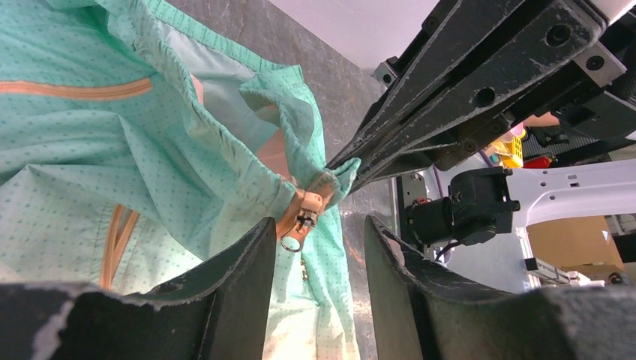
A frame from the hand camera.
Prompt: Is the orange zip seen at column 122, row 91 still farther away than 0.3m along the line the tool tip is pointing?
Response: No

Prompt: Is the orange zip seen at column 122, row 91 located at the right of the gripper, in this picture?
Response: No

